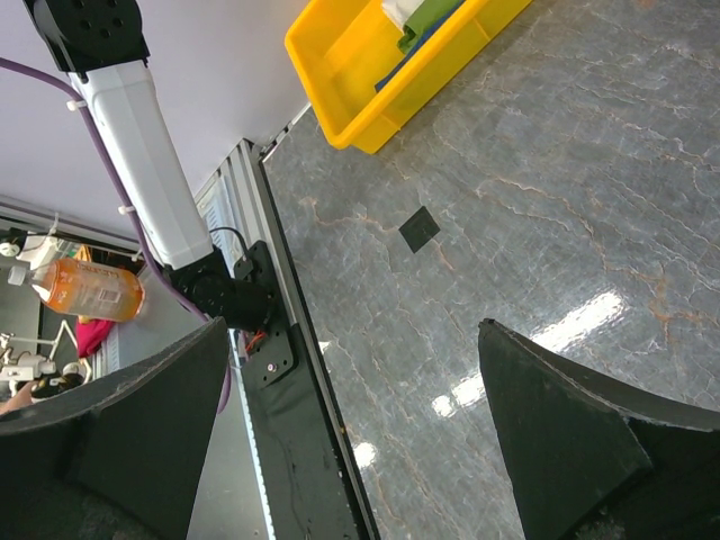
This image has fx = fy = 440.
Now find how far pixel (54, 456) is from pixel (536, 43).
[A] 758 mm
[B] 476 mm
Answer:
B
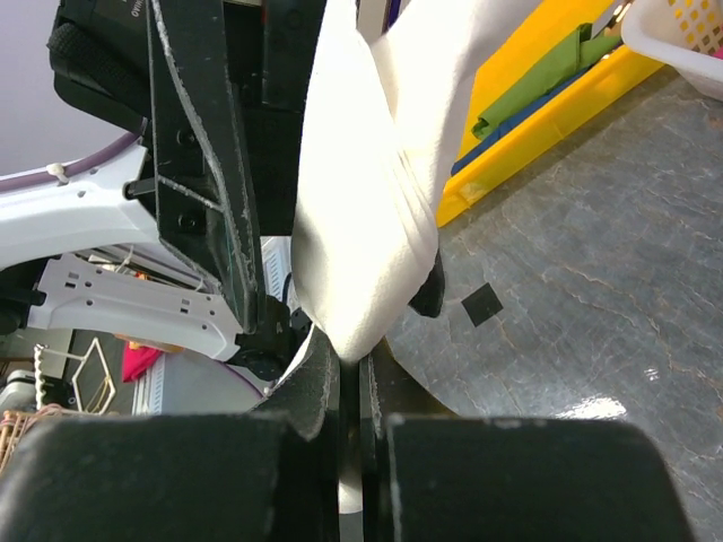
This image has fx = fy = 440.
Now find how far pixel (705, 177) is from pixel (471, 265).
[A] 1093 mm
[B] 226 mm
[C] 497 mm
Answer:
B
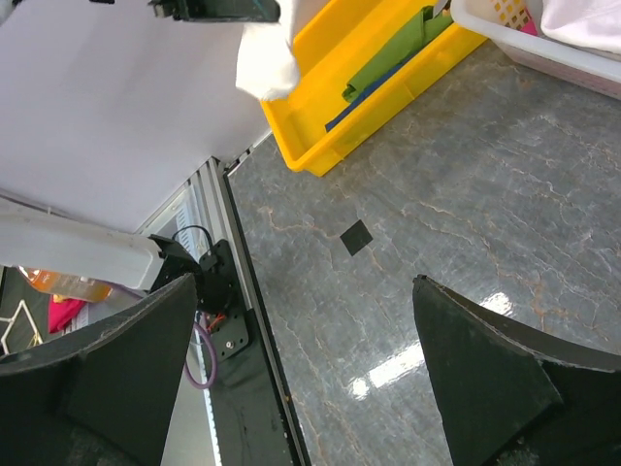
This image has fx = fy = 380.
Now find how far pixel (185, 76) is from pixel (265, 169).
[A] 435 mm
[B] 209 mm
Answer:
B
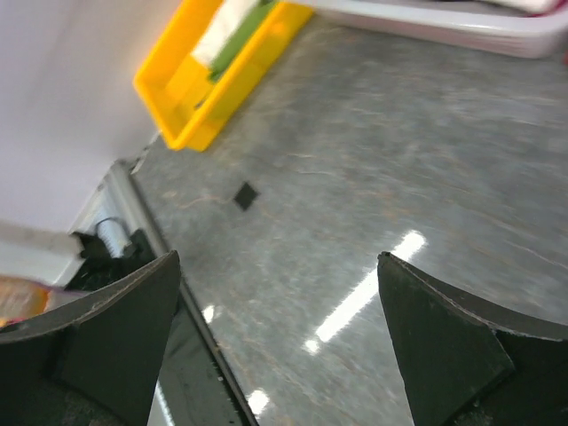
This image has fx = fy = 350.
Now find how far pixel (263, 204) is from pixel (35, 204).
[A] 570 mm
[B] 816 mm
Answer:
A
